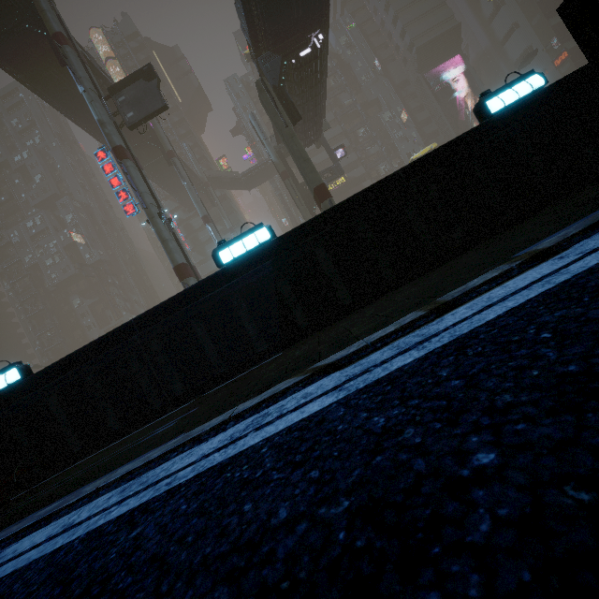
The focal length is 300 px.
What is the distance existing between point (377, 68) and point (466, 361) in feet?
250

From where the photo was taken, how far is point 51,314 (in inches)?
2494

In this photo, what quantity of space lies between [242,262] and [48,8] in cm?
2895

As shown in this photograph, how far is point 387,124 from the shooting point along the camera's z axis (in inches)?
2343

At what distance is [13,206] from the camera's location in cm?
6569

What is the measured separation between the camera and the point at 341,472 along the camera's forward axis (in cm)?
89

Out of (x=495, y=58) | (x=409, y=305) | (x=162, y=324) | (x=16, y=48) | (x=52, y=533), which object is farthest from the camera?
(x=495, y=58)

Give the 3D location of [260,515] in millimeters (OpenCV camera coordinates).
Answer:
(-117, 647, 898)

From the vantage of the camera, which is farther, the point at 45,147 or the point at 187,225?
the point at 45,147

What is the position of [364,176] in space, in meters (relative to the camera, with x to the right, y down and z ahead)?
(12.36, -23.38, 56.91)

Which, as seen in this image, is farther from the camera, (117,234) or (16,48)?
(117,234)

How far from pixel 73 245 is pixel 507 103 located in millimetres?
77618

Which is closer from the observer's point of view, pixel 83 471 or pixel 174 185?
pixel 83 471

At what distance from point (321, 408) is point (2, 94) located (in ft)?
338

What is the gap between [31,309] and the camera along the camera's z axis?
62406 millimetres

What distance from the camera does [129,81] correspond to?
70.1ft

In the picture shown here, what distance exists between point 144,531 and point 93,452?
6.10 metres

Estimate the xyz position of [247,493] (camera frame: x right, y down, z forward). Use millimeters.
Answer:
(-185, 693, 1068)

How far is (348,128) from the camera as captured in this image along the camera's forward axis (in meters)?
58.1

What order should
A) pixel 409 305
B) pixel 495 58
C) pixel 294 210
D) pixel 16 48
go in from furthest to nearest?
pixel 495 58 → pixel 294 210 → pixel 16 48 → pixel 409 305

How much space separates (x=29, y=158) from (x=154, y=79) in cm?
6555

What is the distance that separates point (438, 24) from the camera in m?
55.0

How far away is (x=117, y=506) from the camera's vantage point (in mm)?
1733
